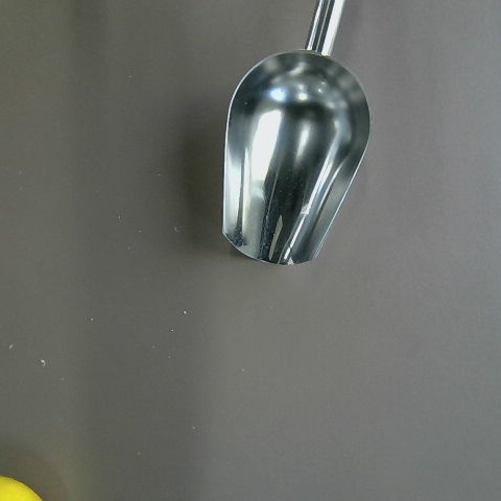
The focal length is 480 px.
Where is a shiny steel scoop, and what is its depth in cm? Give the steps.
Pixel: (299, 114)
Edge pixels: (291, 263), (301, 50)
Span in the image = √((301 − 291)² + (263 − 50)²) = 213 px
Physical span ≈ 14.2 cm
Distance from the camera = focal length × physical span / span in the image = 480 × 14.2 / 213 = 32.0 cm
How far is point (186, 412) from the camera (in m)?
0.36
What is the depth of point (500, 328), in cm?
35.7
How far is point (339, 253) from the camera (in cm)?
35.8
